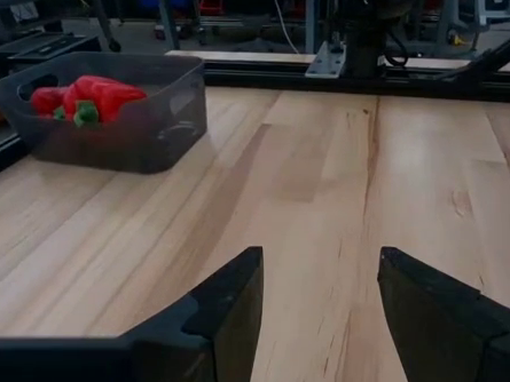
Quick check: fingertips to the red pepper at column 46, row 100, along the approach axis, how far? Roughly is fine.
32cm.
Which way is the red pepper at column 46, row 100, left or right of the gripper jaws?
Left.
